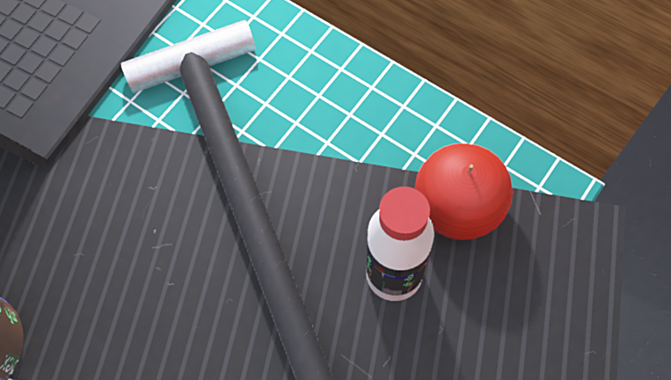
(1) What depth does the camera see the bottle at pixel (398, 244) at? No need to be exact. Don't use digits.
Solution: Forty-five centimetres.
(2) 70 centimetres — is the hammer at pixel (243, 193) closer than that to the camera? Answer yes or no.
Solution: Yes.
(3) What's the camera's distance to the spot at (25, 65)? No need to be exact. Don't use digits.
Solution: Sixty-two centimetres.
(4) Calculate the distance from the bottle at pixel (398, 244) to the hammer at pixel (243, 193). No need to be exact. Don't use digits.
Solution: Sixteen centimetres.
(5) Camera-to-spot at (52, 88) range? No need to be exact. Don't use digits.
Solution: Sixty-one centimetres.
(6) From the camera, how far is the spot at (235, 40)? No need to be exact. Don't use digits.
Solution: Sixty-one centimetres.
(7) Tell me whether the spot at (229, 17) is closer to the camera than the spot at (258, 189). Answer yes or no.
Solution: No.
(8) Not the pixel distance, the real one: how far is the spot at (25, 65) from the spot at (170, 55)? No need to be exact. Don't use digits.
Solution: Thirteen centimetres.
